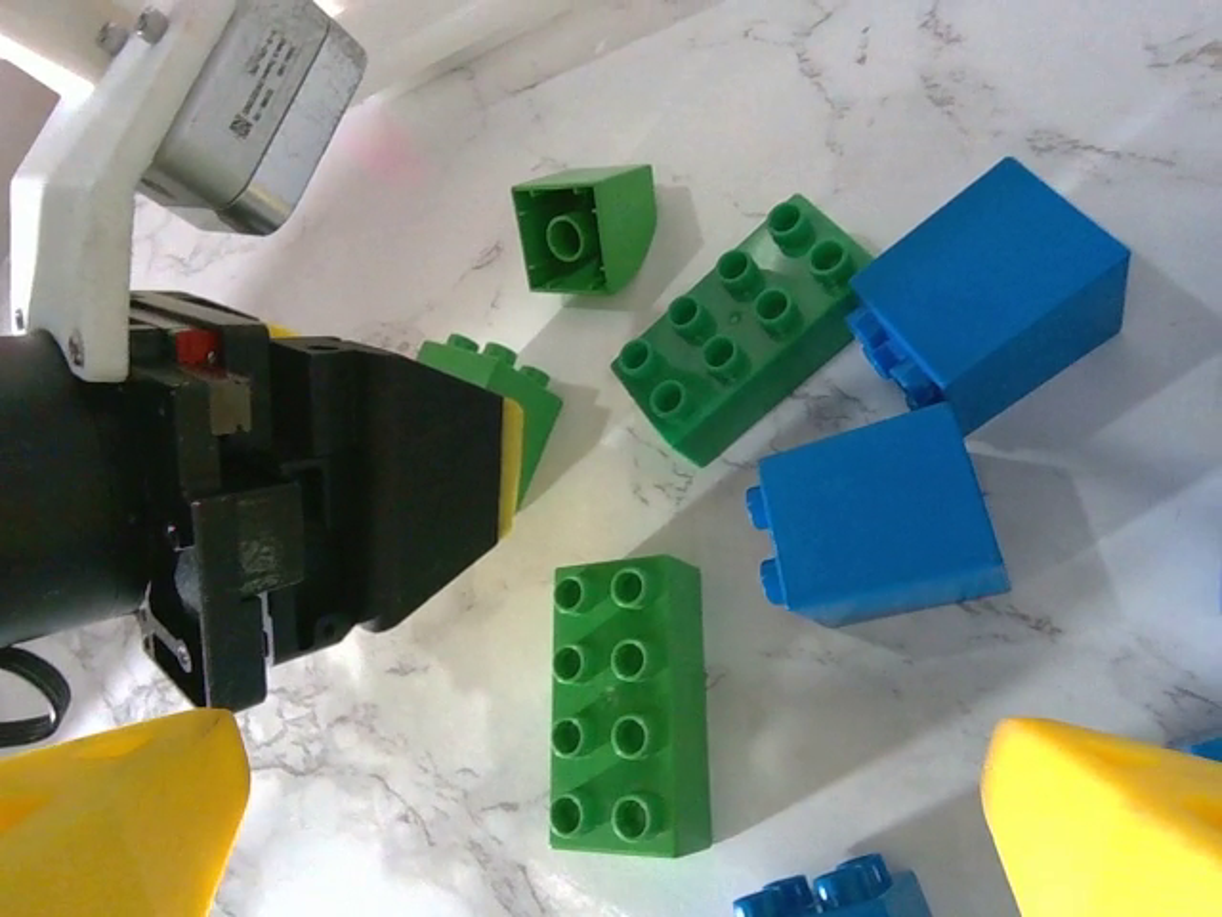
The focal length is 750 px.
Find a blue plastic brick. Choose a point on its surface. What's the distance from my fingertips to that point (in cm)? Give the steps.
Where the fingertips would meet: pixel (615, 754), depth ≈ 9.3 cm
Blue plastic brick: pixel (1003, 287), depth ≈ 13.9 cm
Ahead = object depth - fingertip depth = 13.9 - 9.3 = 4.6 cm
Right of the fingertips ≈ 7.3 cm
Down from the fingertips ≈ -6.9 cm
Straight-line distance = √(ahead² + right² + down²) = √(4.6² + 7.3² + (-6.9)²) = 11.0 cm
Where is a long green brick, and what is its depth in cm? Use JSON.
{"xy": [489, 371], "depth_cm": 19.9}
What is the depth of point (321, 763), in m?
0.233
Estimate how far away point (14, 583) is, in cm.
12.0
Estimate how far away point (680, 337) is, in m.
0.187
